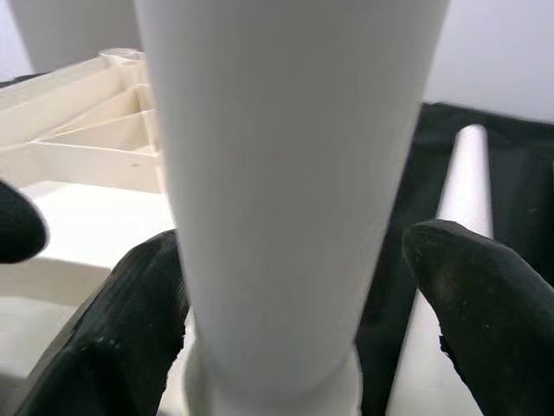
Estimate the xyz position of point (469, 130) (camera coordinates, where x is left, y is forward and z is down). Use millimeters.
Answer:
(-172, 308, -64)

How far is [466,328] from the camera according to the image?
6.9 centimetres

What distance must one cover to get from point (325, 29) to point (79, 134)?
1.066 feet

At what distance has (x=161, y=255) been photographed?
73 millimetres

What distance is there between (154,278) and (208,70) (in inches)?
1.80

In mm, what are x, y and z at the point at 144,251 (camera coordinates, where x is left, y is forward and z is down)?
(28, 73, 10)

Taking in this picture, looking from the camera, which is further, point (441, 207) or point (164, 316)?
point (441, 207)

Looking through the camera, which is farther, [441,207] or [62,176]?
[62,176]

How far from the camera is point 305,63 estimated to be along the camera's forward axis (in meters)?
0.035

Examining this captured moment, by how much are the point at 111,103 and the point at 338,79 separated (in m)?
0.390

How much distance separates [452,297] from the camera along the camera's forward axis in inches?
2.93

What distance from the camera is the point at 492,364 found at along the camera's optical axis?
63 millimetres

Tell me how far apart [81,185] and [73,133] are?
6.8cm

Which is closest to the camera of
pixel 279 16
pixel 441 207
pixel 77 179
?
pixel 279 16

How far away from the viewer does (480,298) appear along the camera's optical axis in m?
0.067

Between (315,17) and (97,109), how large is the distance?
373mm

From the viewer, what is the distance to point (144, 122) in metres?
0.332

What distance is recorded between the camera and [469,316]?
0.226 feet

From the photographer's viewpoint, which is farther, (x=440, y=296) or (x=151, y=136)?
(x=151, y=136)

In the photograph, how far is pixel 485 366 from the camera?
0.211 ft

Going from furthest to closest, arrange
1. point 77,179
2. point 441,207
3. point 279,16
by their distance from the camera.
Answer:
1. point 77,179
2. point 441,207
3. point 279,16

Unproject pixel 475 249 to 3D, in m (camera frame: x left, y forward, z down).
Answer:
(-0.042, 0.072, 0.010)
